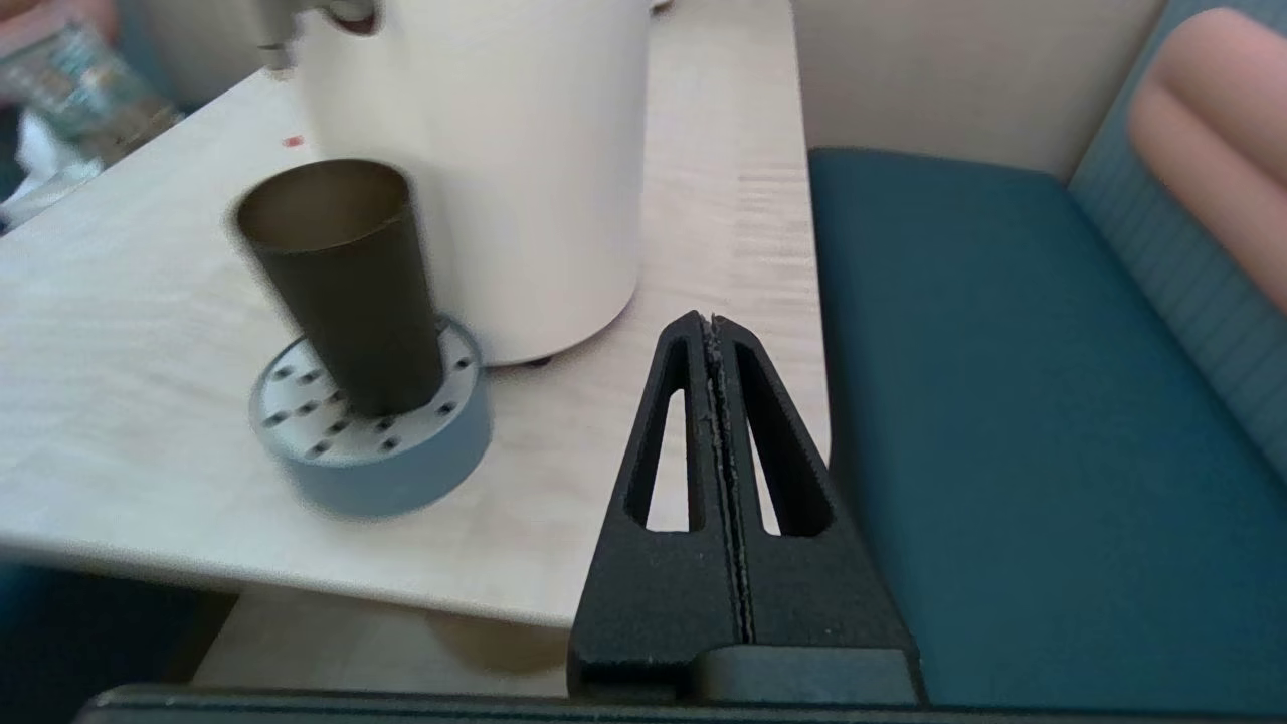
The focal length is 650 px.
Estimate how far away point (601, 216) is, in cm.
39.1
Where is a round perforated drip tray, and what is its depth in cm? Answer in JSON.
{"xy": [373, 466], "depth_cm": 32.8}
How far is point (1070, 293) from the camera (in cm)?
100.7
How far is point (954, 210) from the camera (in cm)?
116.5
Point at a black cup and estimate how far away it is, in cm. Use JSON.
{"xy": [359, 254], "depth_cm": 27.1}
